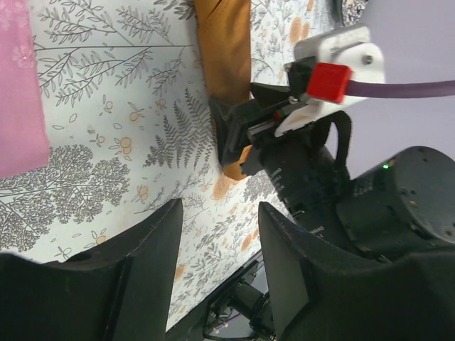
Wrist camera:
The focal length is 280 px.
### How far to go forward till I'm level with the cloth @ (223, 19)?
Roughly 7.3 inches.

